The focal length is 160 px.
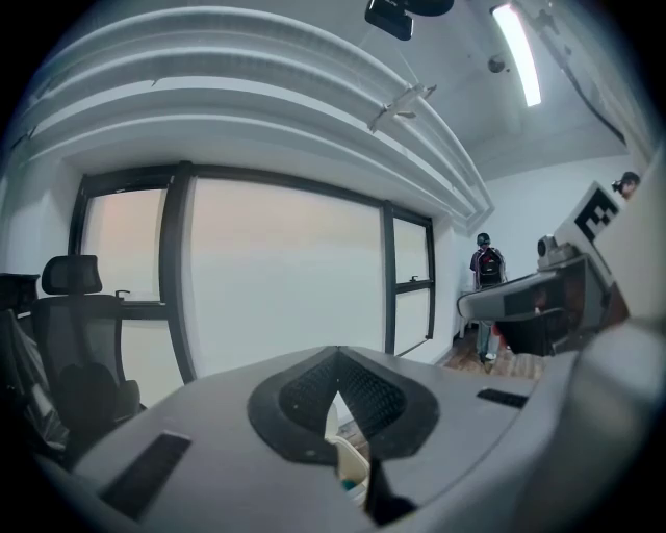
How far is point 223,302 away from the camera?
2.811 feet

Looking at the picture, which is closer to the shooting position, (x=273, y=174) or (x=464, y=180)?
(x=273, y=174)

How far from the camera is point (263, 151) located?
0.755 metres

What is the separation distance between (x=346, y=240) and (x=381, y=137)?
88.2cm

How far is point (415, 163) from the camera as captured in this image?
3.968 ft

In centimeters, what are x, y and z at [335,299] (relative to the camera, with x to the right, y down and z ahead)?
(0.3, 26.7, 127.6)

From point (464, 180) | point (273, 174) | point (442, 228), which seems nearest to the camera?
point (273, 174)

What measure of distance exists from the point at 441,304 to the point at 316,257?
74.28 inches

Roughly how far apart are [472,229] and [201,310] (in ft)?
12.550

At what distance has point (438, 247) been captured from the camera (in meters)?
1.977

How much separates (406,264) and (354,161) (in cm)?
128.6

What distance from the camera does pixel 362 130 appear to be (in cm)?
87.5

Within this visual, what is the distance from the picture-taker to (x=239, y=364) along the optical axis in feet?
2.856

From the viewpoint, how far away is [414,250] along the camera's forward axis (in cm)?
188.2

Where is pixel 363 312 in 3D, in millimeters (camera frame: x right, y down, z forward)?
(268, 431, 1428)

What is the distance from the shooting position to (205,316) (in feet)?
2.601

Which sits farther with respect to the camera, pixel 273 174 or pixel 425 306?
pixel 425 306
